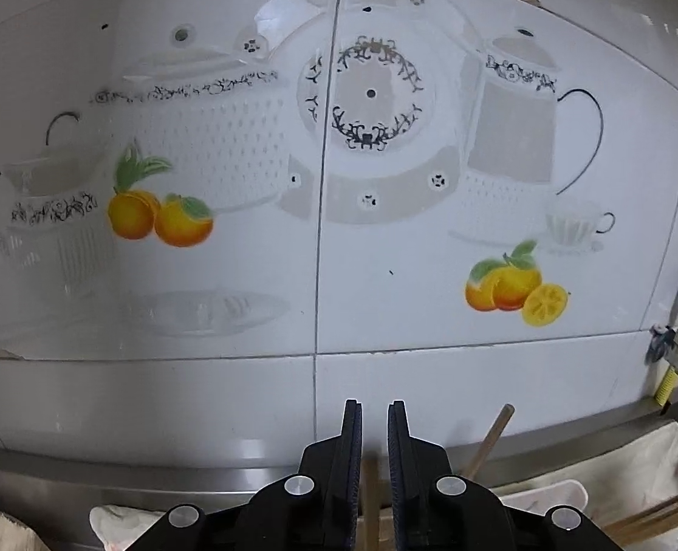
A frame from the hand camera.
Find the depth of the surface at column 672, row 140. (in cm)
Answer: about 21.7 cm
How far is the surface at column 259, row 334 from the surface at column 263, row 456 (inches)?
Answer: about 4.5 in
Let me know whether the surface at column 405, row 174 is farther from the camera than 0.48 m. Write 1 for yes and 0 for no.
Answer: 0
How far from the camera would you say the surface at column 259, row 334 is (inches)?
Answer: about 9.1 in
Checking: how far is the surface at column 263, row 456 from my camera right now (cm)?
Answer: about 27.2 cm
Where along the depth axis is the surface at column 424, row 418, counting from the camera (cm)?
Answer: about 28.2 cm
